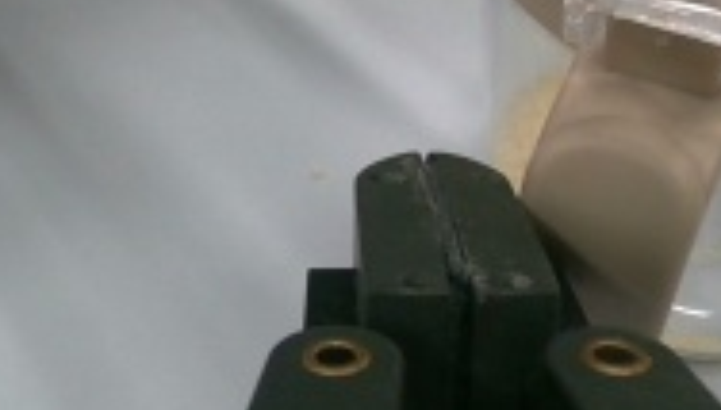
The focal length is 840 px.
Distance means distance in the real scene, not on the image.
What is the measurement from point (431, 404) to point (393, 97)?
0.461 ft

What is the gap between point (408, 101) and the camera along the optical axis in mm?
207

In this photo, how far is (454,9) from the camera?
0.726 feet

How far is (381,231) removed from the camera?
0.085 metres

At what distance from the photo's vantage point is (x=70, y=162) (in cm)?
21.6

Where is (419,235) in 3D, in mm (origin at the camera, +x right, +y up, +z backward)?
(6, -3, -84)

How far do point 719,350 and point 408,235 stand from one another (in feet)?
0.342

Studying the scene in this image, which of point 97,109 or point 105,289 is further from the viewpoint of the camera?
point 97,109

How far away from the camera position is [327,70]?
0.218m

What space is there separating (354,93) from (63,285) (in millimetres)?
85

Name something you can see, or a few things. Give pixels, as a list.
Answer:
- tan latch (650, 185)

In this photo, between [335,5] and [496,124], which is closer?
[496,124]

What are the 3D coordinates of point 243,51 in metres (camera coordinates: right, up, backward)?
(-0.032, 0.042, -0.226)

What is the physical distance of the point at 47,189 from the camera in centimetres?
21.3

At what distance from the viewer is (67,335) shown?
19.0 cm

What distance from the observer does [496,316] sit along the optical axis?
0.241 feet
